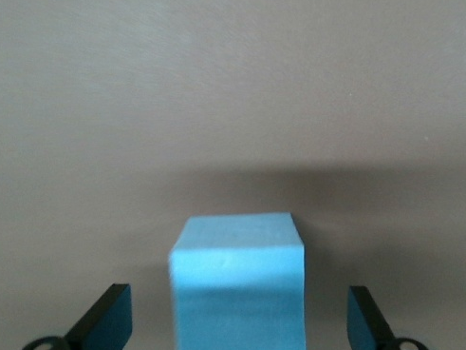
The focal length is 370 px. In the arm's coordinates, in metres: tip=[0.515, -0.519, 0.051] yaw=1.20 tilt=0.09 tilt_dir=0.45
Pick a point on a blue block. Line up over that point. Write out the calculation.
Blue block: at (238, 296)
Going straight down, the gripper lands at: (240, 292)
Error right in the image ≈ -0.001 m
Error up in the image ≈ 0.007 m
Image right, in the arm's axes = (cos(yaw), sin(yaw)) = (cos(1.20), sin(1.20)) = (0.362, 0.932)
Image up, in the arm's axes = (-sin(yaw), cos(yaw)) = (-0.932, 0.362)
Move = error right × image right + error up × image up = -0.001 × (0.362, 0.932) + 0.007 × (-0.932, 0.362) = (-0.007, 0.002) m
Target = tip + move = (0.515, -0.519) + (-0.007, 0.002) = (0.508, -0.517) m
Distance to move = √((-0.007)² + 0.002²) = 0.007 m
Already lined up (within 0.02 m)? 0.007 < 0.02, so yes
